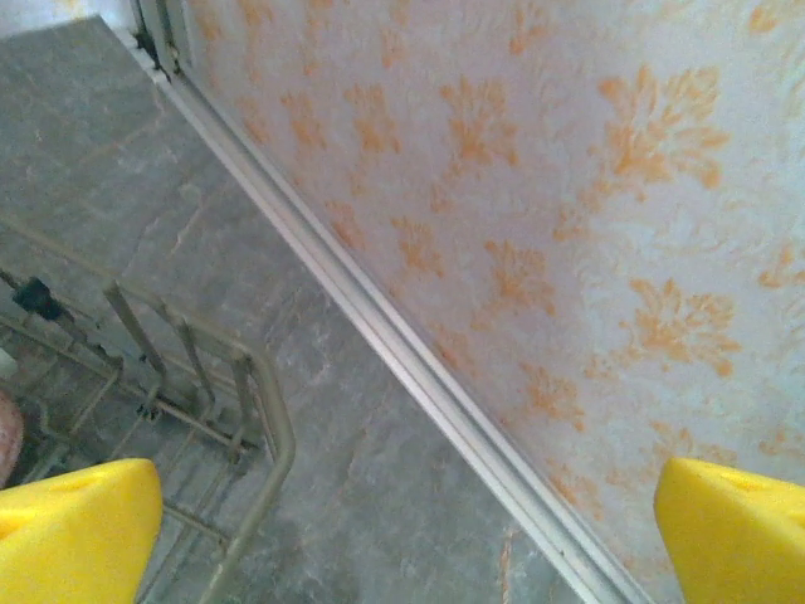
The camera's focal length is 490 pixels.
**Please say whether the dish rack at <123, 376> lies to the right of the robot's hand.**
No.

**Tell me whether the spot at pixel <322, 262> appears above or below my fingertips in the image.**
The spot at pixel <322, 262> appears above the fingertips in the image.

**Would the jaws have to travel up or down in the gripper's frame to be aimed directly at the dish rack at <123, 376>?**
For pointing at the dish rack at <123, 376>, the required vertical shift in the end effector's frame is down.

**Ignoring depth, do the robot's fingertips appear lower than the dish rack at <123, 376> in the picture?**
Yes.

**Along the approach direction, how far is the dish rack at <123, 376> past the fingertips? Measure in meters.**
The forward offset of the dish rack at <123, 376> from the gripper's fingertips along the approach axis is 0.189 m.

